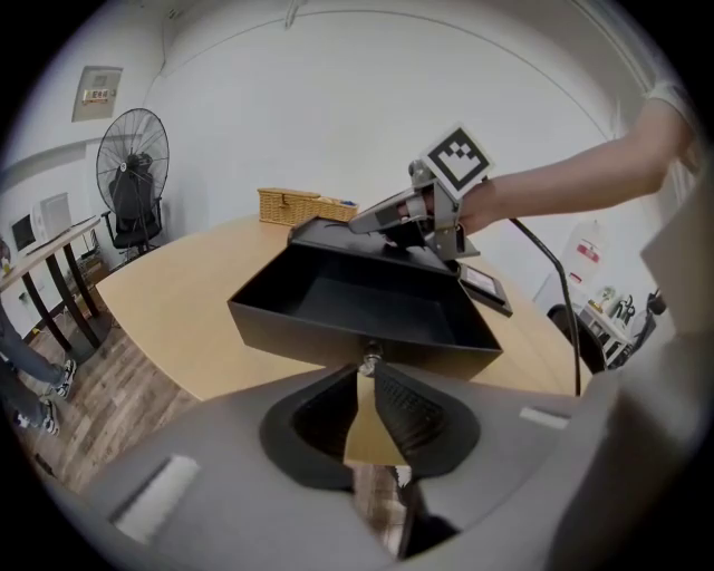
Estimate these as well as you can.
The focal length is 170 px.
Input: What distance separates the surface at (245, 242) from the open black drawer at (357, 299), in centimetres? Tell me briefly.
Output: Around 29.0 cm, point to point.
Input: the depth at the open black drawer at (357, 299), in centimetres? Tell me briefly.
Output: Roughly 22.8 cm from the viewpoint.
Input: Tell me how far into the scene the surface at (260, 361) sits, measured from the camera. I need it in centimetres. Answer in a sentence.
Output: The depth is 12.9 cm.
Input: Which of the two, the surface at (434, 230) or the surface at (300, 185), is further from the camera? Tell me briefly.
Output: The surface at (300, 185), by depth.
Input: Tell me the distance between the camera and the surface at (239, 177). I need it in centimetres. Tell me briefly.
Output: About 87.3 cm.
